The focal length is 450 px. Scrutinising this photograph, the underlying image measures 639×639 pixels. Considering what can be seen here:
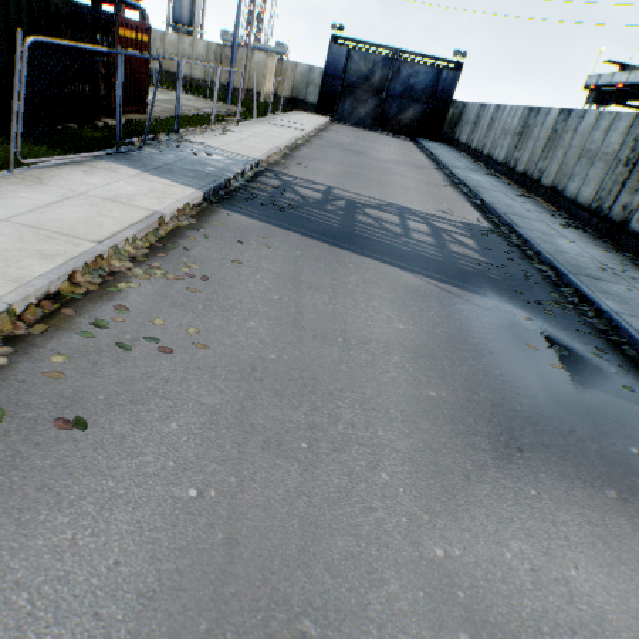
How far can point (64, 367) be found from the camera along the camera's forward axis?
3.80 meters

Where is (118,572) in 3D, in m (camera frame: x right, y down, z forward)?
(-1.12, 1.41, 2.43)

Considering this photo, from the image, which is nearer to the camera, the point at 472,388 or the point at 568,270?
the point at 472,388

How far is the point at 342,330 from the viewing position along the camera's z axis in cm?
563

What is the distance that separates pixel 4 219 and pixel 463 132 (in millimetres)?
36730

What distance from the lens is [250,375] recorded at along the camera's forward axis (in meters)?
4.34

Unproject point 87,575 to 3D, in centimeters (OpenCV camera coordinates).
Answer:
(-127, 140, 237)

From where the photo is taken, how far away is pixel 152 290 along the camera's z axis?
539cm

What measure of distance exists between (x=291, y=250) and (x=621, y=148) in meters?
12.4

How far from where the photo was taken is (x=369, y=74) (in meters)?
39.1

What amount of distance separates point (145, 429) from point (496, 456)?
303 centimetres

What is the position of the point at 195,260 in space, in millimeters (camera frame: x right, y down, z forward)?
(-1819, -855, 6487)

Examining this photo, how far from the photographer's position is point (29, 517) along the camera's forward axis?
256cm

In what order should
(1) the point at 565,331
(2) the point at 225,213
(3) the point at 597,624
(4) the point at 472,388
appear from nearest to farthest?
(3) the point at 597,624
(4) the point at 472,388
(1) the point at 565,331
(2) the point at 225,213

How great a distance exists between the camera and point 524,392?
531 cm

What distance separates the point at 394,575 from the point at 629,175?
48.8ft

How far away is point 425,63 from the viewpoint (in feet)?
126

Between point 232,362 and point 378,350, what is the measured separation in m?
1.81

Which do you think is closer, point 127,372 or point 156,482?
point 156,482

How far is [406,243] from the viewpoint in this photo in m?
9.82

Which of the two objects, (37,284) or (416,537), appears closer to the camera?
(416,537)

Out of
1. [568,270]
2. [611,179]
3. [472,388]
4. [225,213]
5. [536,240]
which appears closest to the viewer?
[472,388]

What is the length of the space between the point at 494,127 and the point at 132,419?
3031cm
